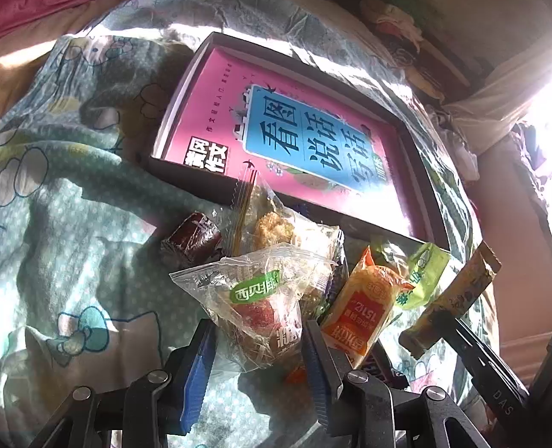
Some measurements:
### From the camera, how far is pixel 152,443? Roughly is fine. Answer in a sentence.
Pixel 152,443 appears at a camera distance of 4 cm.

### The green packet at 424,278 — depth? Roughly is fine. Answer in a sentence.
From the viewpoint of this photo, the green packet at 424,278 is 22 cm away.

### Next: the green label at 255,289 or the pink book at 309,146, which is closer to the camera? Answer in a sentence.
Between the green label at 255,289 and the pink book at 309,146, the one closer to the camera is the green label.

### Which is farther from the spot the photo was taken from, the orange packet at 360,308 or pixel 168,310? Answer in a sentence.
Depth comparison of the orange packet at 360,308 and pixel 168,310: the farther is the orange packet at 360,308.

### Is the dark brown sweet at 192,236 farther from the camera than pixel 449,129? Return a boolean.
False

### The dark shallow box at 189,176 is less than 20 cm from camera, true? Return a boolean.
True

